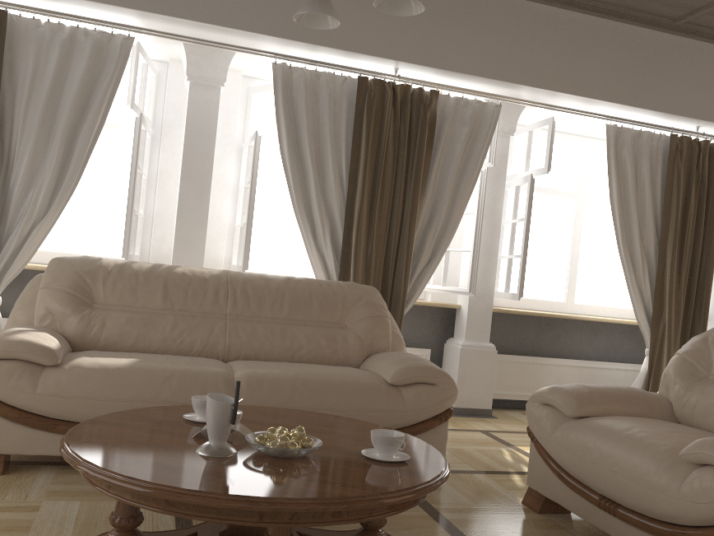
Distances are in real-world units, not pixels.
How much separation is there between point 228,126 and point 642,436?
363cm

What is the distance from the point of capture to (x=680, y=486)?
2.26 m

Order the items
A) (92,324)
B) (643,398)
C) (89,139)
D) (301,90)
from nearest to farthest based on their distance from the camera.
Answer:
(643,398) < (92,324) < (89,139) < (301,90)

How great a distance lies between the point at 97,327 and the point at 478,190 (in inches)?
110

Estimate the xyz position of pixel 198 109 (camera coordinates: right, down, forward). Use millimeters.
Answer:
(-1029, -1026, 4788)

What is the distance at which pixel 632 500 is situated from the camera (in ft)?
8.09

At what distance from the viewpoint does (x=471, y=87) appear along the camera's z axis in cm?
502

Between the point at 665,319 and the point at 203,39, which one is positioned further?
the point at 665,319

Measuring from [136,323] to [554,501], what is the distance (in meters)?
2.08

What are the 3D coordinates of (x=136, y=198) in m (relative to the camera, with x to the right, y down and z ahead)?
(-1.44, -0.46, 4.81)

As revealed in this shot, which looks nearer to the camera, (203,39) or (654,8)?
(203,39)

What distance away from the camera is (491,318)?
17.7 feet

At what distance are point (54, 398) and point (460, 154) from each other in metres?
3.01

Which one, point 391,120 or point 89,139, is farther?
point 391,120

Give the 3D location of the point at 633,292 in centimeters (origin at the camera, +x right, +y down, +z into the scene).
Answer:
(203, 18, 531)

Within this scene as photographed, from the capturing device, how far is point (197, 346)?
142 inches

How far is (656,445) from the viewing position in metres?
2.48

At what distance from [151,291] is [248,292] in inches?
19.1

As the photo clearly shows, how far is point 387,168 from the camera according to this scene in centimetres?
471

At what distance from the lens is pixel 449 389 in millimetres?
3416

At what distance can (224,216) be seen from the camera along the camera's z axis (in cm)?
520

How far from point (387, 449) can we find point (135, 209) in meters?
3.20

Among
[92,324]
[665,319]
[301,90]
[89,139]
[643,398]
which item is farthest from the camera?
[665,319]
